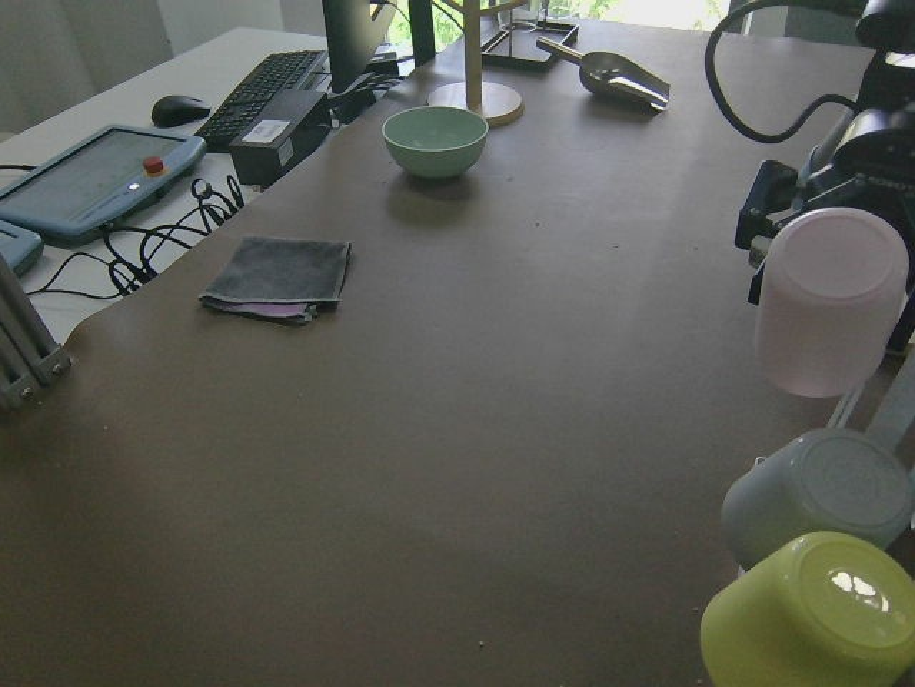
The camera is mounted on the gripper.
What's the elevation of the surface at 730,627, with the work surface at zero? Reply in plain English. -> It's 0.115 metres up.
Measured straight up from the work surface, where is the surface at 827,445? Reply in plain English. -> Its height is 0.164 metres.
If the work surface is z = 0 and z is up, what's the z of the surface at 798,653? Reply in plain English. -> Its height is 0.144 metres.
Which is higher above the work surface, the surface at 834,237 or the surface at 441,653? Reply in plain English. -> The surface at 834,237 is higher.
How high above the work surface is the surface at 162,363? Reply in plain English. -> It's 0.000 metres up.
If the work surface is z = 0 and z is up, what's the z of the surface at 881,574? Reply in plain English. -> It's 0.160 metres up.
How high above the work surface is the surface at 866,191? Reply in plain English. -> Its height is 0.221 metres.
